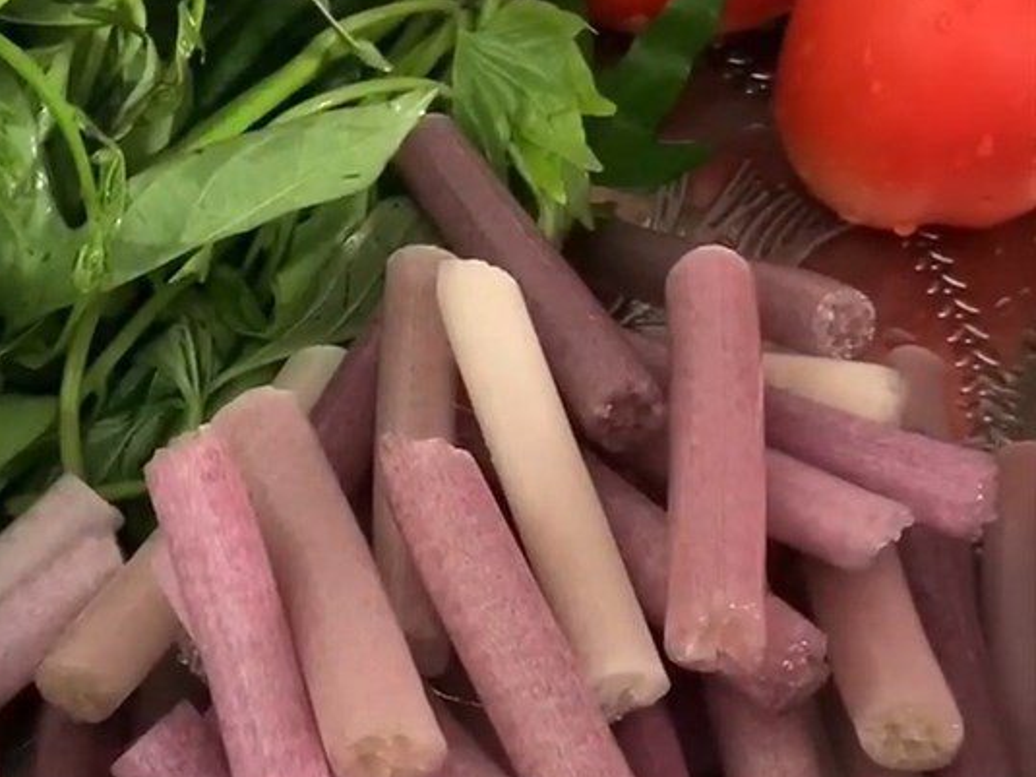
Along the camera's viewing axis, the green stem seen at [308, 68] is 43.9 cm out.
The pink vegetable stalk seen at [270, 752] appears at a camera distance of 37.0 cm.
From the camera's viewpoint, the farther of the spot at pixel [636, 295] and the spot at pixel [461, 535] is the spot at pixel [636, 295].
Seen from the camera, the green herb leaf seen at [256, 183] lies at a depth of 41.6 cm.
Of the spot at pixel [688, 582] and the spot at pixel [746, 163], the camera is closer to the spot at pixel [688, 582].
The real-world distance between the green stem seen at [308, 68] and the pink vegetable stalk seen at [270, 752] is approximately 13.1 cm.
